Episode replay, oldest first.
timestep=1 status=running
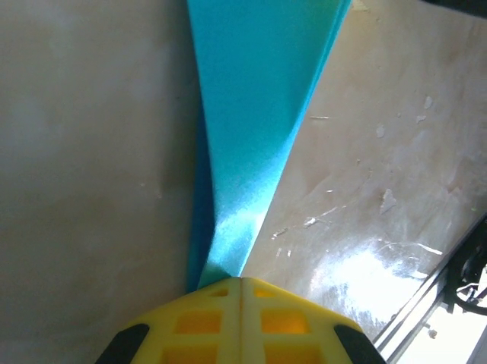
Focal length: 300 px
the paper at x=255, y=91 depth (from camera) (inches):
3.2
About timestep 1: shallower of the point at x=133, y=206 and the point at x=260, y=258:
point at x=133, y=206
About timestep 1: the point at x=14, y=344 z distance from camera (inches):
2.5
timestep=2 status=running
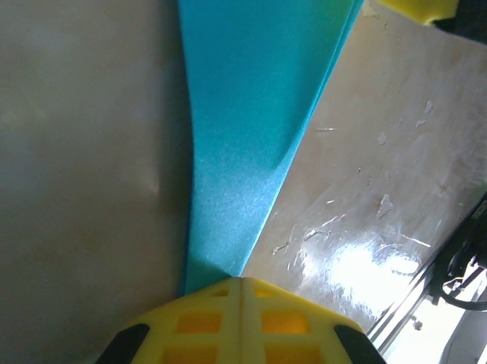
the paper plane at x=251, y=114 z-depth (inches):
3.1
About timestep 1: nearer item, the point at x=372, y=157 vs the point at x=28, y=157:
point at x=28, y=157
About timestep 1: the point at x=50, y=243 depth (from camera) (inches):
2.5
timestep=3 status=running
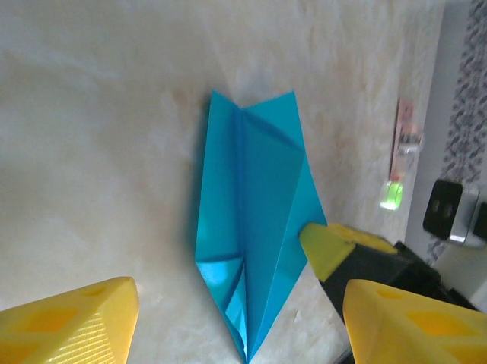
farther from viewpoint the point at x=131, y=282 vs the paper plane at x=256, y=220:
paper plane at x=256, y=220
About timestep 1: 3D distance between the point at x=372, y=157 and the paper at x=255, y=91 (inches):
3.1
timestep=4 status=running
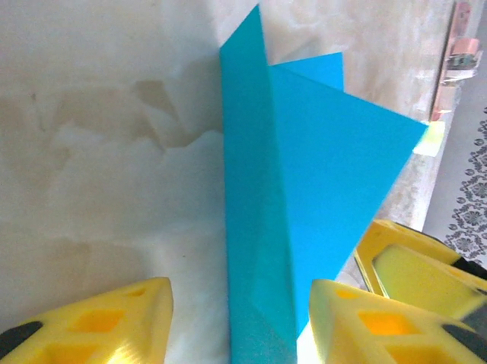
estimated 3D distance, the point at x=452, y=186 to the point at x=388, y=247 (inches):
22.8
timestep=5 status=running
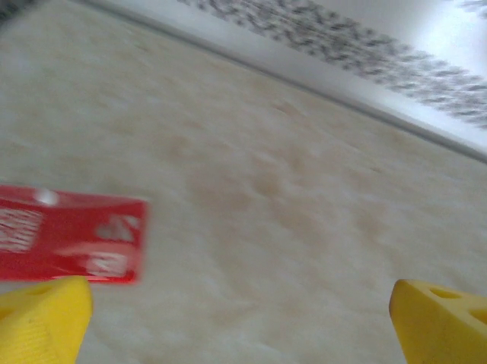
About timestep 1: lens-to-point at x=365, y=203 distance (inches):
5.6
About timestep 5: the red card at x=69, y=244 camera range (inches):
9.5
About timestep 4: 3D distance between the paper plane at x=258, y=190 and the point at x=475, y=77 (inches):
25.7
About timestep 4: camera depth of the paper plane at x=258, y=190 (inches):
3.9
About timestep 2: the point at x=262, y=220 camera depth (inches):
3.7
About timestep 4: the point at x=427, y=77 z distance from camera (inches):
12.4
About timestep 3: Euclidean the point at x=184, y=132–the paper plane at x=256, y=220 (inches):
2.7
